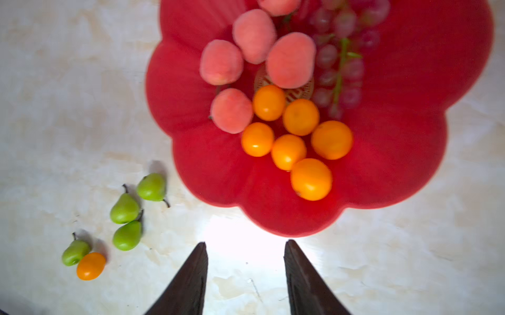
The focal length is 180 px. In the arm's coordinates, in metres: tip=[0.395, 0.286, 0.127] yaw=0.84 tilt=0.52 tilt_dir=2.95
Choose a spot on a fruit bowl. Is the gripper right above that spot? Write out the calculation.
Fruit bowl: at (409, 68)
Spot straight below the gripper: (264, 210)
Gap right in the image ≈ 0.108 m
Gap up in the image ≈ 0.106 m
Image right, in the arm's axes = (cos(yaw), sin(yaw)) = (cos(0.84), sin(0.84)) = (0.667, 0.745)
Image up, in the arm's axes = (-sin(yaw), cos(yaw)) = (-0.745, 0.667)
Move = gap right · image right + gap up · image up = 0.108 · (0.667, 0.745) + 0.106 · (-0.745, 0.667) = (-0.007, 0.151) m
New position = tip + move = (0.395, 0.286) + (-0.007, 0.151) = (0.388, 0.437) m
Length of the move = √((-0.007)² + 0.151²) = 0.151 m
Lined up (within 0.02 m)? 0.151 ≥ 0.02, so no
